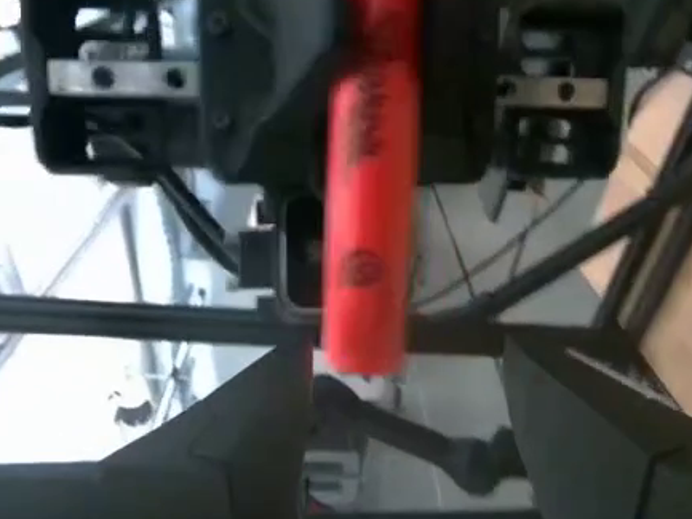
Input: For this image, is the camera closer to pixel (322, 32) or not, when compared with pixel (125, 227)?
A: Yes
B: No
Output: A
Input: How far off is pixel (290, 5) from whoever took this picture?
A: 2.1 inches
B: 4.3 inches
C: 19.2 inches
D: 9.1 inches
Output: B
Input: How far into the scene is pixel (564, 80), counting from the camera?
A: 13.3 inches
B: 6.7 inches
C: 3.4 inches
D: 1.7 inches
Output: B
Input: What depth would a depth sensor at the camera report for pixel (63, 446)?
A: 76.5 inches
B: 36.6 inches
C: 159.6 inches
D: 17.6 inches
Output: C
Input: Am I right that pixel (425, 449) is closer to the camera than pixel (90, 265), or not?
A: Yes
B: No
Output: A
Input: Give me the direct distance from pixel (425, 449) to pixel (322, 32).
A: 30.0 inches
B: 46.7 inches
C: 72.7 inches
D: 19.3 inches
Output: A
Input: Tell me the distance between pixel (125, 227) and pixel (290, 5).
A: 277.7 inches
B: 106.9 inches
C: 172.3 inches
Output: C
